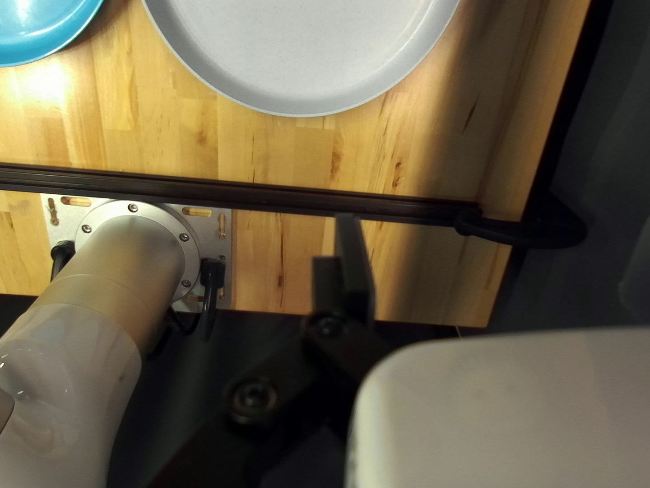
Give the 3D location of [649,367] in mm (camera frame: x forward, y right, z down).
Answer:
(75, 49, 19)

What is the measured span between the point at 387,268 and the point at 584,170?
0.209 m

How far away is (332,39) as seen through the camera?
394mm

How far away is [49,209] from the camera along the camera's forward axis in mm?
459

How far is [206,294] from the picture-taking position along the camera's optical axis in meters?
0.494

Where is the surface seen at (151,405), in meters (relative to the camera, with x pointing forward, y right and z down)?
(0.587, -0.216, 0.200)

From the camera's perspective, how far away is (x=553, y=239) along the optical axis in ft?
1.466

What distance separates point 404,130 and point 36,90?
1.075 ft

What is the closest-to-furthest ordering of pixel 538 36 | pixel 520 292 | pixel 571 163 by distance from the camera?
1. pixel 538 36
2. pixel 571 163
3. pixel 520 292

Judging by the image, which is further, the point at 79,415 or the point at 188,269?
the point at 188,269

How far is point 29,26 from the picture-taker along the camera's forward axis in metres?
0.377

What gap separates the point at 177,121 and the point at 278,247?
0.514 ft

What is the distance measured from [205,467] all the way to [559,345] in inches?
2.46

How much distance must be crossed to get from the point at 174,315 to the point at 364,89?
30.0 centimetres

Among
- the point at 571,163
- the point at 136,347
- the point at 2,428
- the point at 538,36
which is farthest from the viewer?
the point at 571,163

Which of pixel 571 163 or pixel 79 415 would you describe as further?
pixel 571 163

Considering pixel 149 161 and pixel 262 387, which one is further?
pixel 149 161

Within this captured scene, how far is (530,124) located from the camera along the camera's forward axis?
1.421 feet

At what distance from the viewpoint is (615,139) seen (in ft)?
1.441

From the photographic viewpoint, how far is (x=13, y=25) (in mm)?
377

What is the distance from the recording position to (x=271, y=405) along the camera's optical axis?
0.091 meters

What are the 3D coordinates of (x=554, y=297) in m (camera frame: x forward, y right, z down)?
(0.513, 0.238, 0.056)

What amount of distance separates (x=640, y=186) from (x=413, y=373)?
1.391 ft
